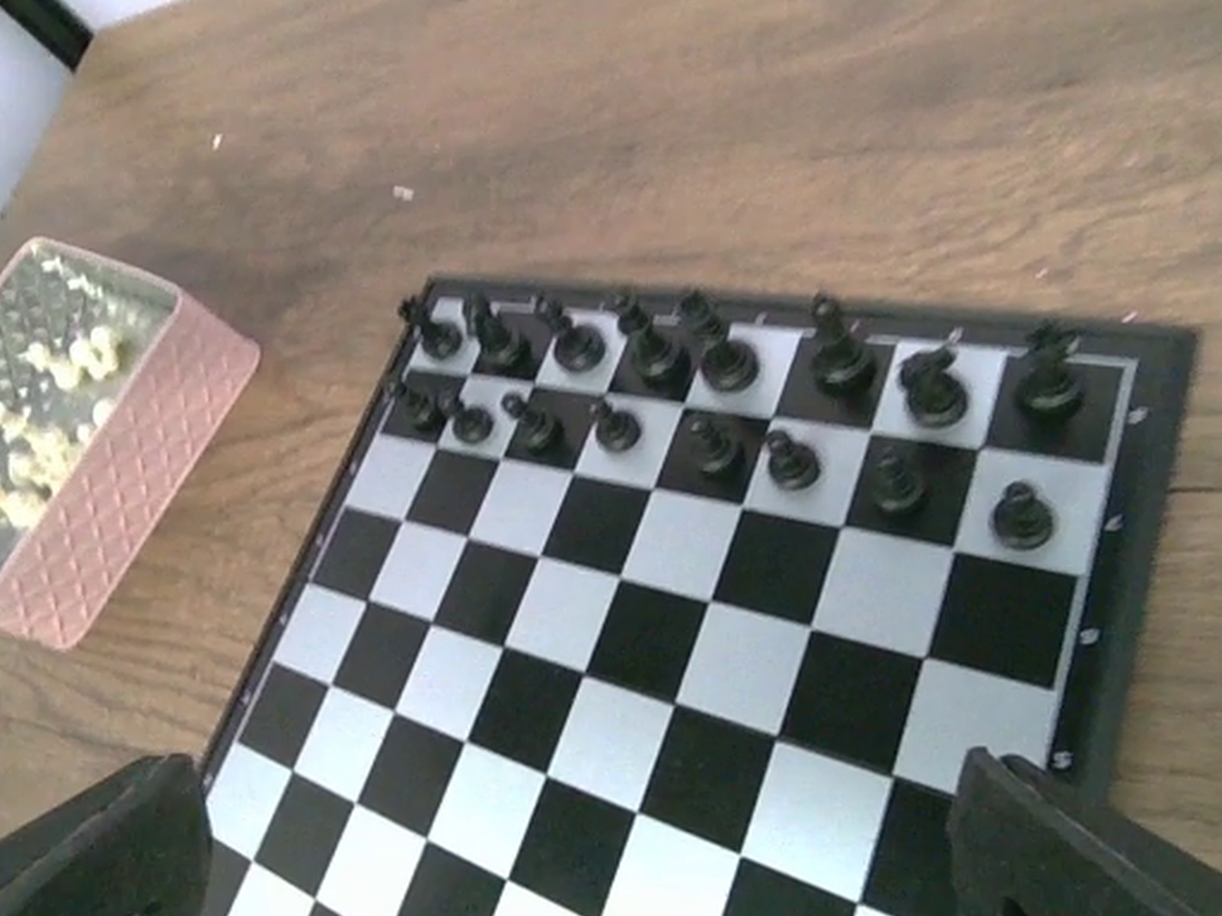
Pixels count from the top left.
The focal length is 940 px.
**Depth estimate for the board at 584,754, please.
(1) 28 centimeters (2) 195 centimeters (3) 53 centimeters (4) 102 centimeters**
1

